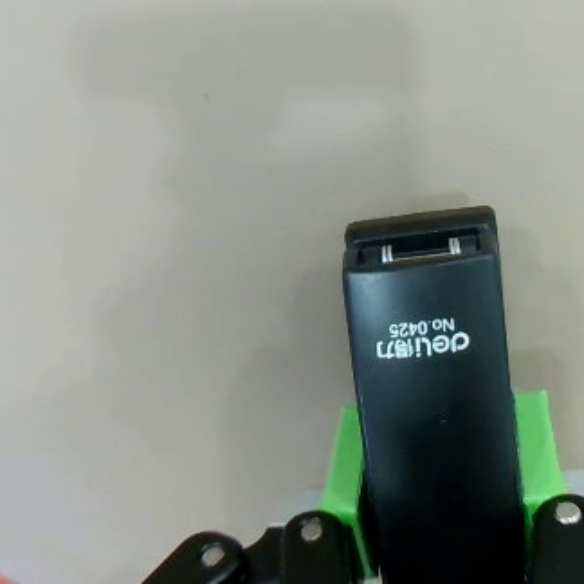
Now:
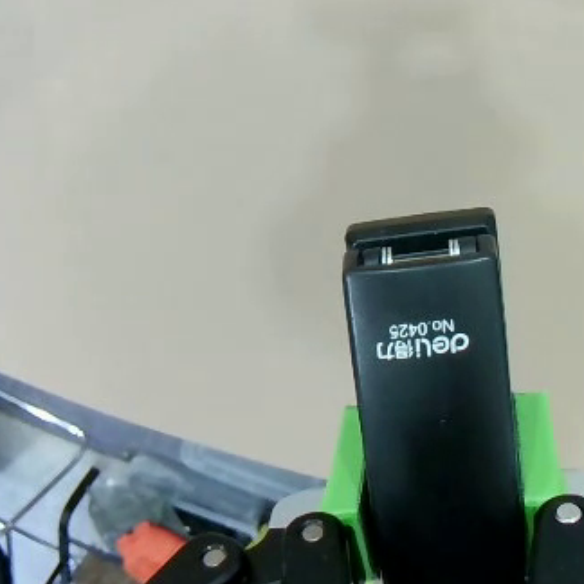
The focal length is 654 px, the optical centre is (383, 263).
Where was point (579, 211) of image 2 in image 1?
out of view
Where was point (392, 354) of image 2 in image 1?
moved
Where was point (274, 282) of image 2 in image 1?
hidden
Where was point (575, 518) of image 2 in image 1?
on the gripper
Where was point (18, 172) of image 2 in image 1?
out of view
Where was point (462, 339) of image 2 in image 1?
moved
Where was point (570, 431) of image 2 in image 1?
out of view
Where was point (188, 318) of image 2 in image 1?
[275, 470]
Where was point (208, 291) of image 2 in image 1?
hidden
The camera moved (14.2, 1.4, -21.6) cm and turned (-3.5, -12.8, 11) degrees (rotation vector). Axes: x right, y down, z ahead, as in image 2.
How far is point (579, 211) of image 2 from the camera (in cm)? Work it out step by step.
Match in image 1: out of view, so can't triangulate
Depth by eye ≈ 35.6 cm
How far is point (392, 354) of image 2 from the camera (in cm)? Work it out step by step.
Match in image 1: it moved, so can't triangulate
Depth by eye ≈ 10.9 cm
